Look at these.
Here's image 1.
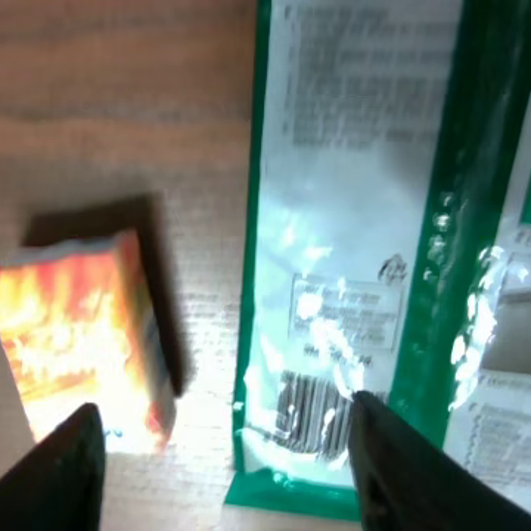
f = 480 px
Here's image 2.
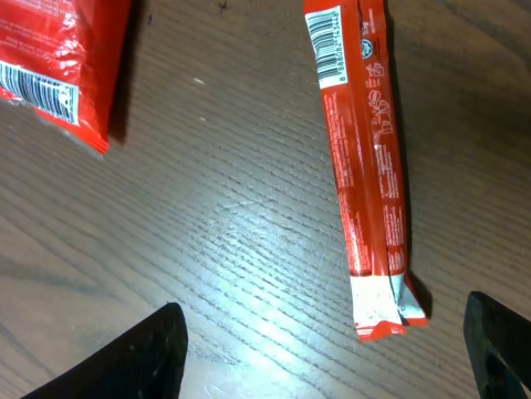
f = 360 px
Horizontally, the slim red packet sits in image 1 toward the left.
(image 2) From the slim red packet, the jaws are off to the left as seen in the photo.
